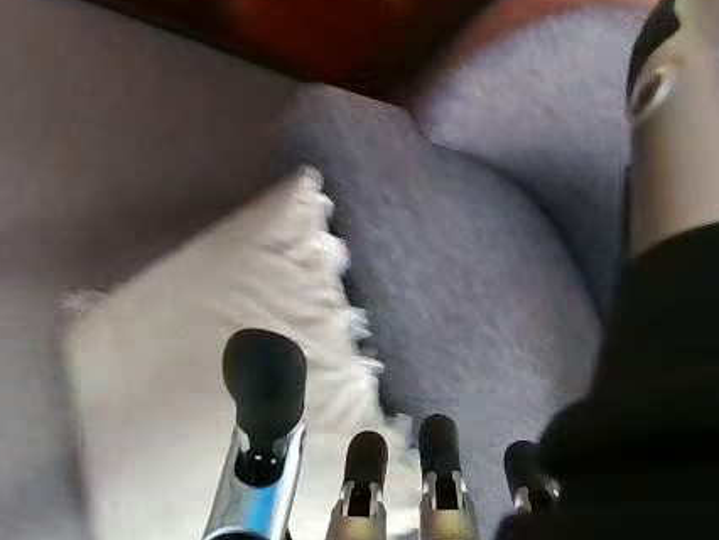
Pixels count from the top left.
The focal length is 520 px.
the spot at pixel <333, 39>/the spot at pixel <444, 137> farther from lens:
spot at pixel <333, 39>
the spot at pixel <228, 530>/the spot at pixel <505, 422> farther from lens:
spot at pixel <505, 422>
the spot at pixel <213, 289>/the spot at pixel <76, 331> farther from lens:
spot at pixel <76, 331>
